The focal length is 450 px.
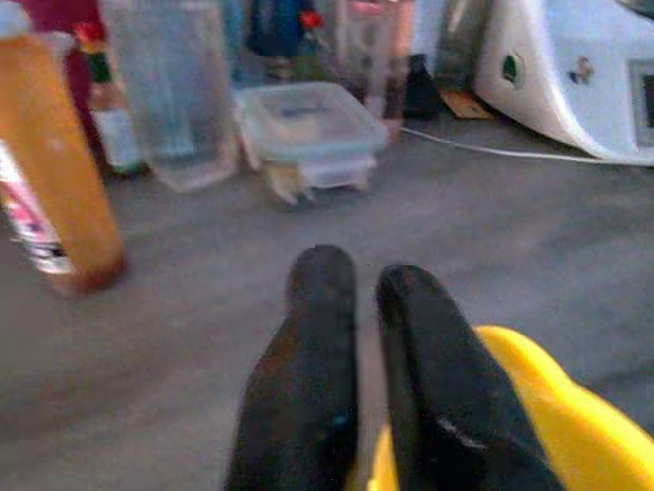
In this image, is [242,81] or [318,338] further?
[242,81]

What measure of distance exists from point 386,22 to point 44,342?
0.370 meters

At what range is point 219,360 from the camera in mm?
249

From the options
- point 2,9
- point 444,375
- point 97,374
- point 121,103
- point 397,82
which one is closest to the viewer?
point 444,375

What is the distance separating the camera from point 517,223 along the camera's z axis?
1.144ft

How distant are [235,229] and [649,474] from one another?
281 mm

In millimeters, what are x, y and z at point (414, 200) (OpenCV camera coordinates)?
(74, -39, 373)

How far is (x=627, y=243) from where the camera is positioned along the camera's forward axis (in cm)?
32.7

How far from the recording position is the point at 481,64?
0.540m

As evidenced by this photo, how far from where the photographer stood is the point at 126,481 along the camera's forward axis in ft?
0.652

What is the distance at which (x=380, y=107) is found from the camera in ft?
1.471

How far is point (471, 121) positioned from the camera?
49.9 cm

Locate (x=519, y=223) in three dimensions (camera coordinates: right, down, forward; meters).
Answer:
(0.153, -0.018, 0.349)

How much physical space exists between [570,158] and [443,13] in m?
0.220

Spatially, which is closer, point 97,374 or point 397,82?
point 97,374

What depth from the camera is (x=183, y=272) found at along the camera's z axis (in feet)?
1.001

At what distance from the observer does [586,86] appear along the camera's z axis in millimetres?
394

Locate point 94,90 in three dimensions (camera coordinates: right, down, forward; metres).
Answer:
(-0.185, -0.123, 0.351)

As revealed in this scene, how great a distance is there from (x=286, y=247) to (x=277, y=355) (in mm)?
259

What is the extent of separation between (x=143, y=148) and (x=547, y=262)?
1.089 ft

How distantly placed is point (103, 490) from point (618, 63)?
0.497 metres

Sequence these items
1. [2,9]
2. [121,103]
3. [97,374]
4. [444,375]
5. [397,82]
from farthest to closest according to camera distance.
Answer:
[397,82] → [121,103] → [97,374] → [2,9] → [444,375]
